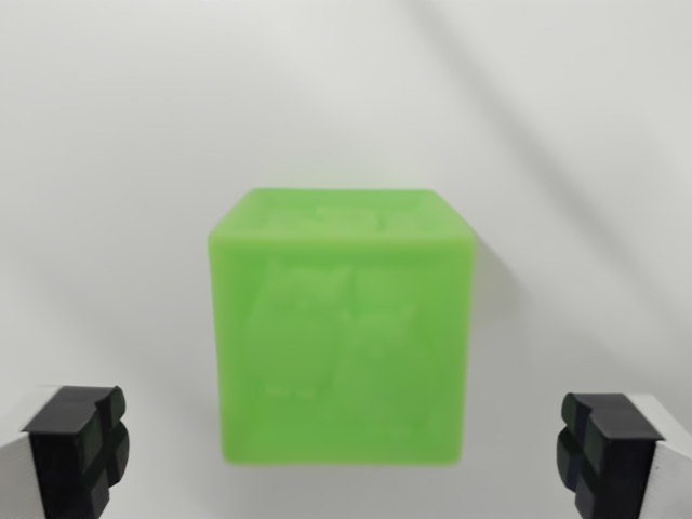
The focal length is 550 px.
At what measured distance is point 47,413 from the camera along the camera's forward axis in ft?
0.309

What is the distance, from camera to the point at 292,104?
0.147 meters

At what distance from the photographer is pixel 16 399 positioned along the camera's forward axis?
171mm

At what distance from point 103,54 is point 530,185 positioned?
0.119m

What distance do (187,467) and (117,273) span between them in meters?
0.068

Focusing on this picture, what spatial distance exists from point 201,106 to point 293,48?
0.095ft

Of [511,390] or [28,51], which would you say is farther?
[511,390]

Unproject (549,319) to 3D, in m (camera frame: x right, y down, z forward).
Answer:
(0.058, 0.017, 0.163)

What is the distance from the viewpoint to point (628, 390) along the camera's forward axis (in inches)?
6.69

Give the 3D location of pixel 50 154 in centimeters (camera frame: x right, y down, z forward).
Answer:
(-8.3, -2.9, 15.0)

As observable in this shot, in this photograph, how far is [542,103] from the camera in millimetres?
146

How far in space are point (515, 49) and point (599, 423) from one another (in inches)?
3.77

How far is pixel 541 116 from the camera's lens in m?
0.147

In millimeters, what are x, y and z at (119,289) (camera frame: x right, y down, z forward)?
(-69, 8, 161)

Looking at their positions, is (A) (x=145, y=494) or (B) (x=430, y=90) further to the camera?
(A) (x=145, y=494)

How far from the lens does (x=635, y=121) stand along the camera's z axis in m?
0.148

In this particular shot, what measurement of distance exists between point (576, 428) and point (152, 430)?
0.129 meters

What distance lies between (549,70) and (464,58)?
0.023m

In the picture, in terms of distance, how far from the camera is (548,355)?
0.546ft

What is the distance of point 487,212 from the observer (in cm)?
15.4

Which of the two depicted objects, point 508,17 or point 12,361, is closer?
point 508,17
